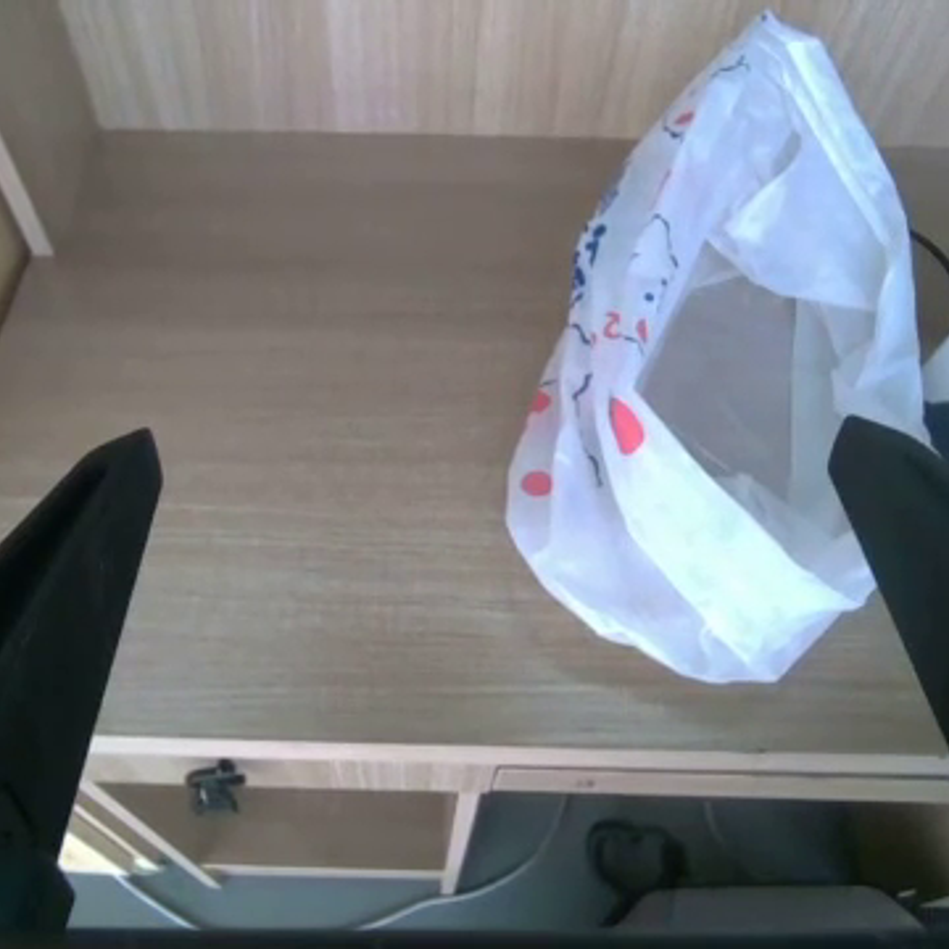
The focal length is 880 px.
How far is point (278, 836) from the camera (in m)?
0.93
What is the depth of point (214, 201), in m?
0.61
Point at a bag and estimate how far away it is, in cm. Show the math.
Location: (736, 341)
Edge pixels: (569, 298), (921, 402)
Span in the image = √((921 - 569)² + (402 - 298)²) = 367 px
Physical span ≈ 20.2 cm
Depth = focal length × physical span / span in the image = 880 × 20.2 / 367 = 48.4 cm
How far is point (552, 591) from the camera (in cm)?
40.7
